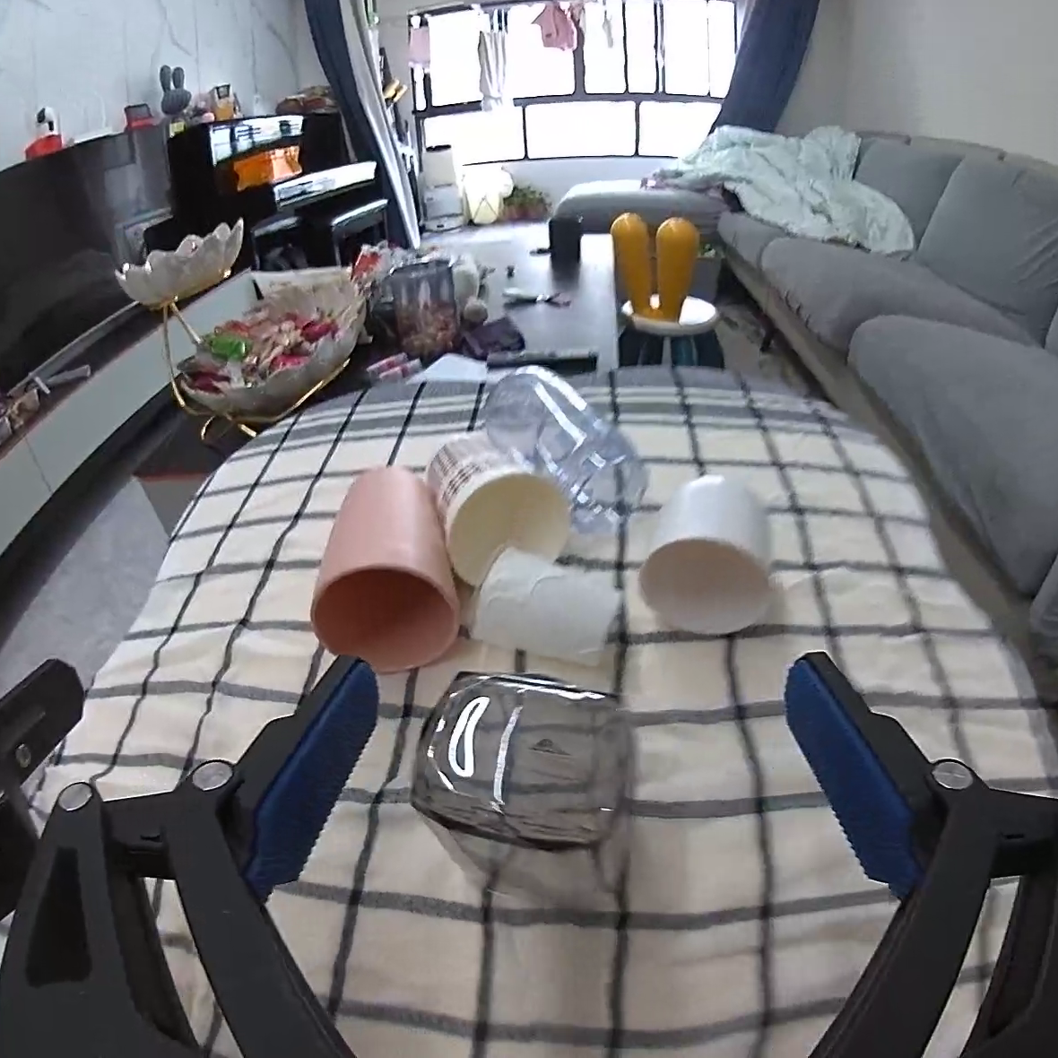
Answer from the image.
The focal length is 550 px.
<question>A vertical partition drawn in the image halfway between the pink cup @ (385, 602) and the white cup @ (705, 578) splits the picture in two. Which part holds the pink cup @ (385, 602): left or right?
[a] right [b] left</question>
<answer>b</answer>
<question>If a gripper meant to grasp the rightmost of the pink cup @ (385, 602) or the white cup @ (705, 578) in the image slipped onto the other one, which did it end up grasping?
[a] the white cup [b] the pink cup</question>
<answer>b</answer>
